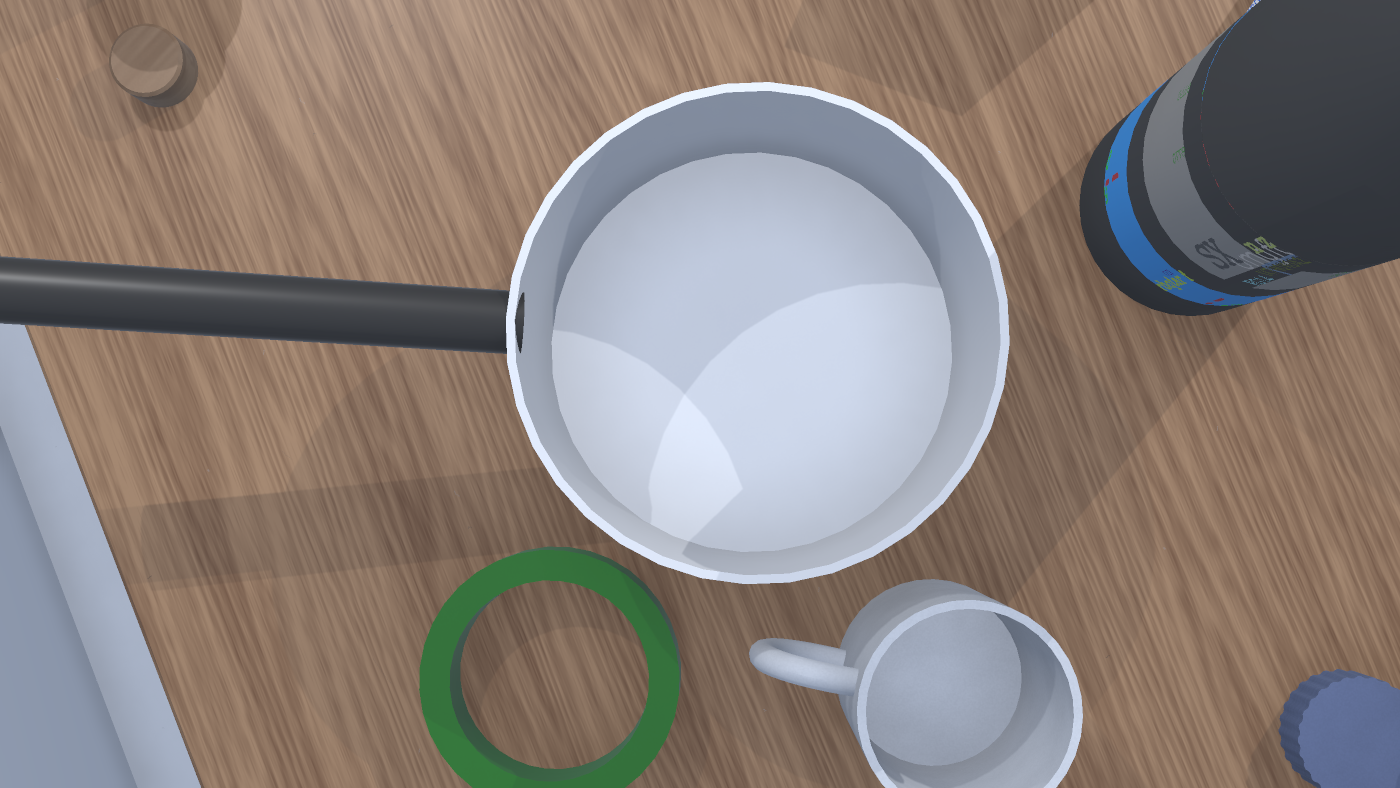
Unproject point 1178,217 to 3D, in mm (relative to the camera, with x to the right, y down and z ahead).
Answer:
(156, -58, 501)

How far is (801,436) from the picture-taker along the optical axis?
0.606m

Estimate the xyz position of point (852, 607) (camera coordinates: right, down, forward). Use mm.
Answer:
(60, 84, 607)

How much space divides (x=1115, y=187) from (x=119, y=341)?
39.2cm

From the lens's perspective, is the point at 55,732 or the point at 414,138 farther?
the point at 55,732

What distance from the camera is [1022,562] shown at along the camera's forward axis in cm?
60.7

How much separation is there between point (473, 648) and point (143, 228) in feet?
0.705

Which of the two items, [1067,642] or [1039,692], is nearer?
[1039,692]

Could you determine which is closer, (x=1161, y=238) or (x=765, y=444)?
(x=1161, y=238)

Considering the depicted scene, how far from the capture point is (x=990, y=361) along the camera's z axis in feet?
1.735

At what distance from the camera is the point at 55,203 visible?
618 mm

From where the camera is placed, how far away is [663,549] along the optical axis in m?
0.537

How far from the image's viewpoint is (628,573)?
0.595 m

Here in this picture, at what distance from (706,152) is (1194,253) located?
7.56 inches

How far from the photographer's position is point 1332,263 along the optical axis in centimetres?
45.4

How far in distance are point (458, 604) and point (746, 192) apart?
197mm

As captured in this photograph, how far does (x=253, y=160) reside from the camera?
2.028 ft

